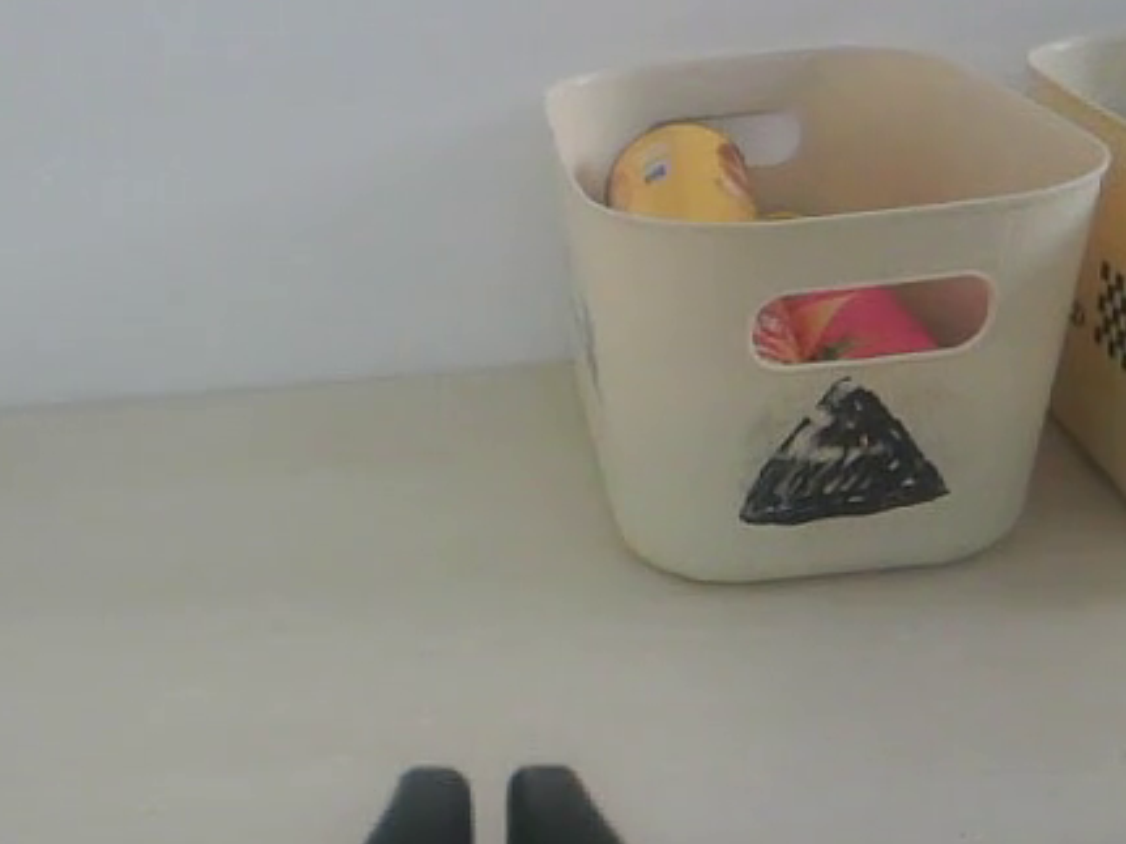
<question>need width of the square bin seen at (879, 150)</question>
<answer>About 17 cm, judging by the image.</answer>
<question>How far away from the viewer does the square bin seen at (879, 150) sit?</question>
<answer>About 60 cm.</answer>
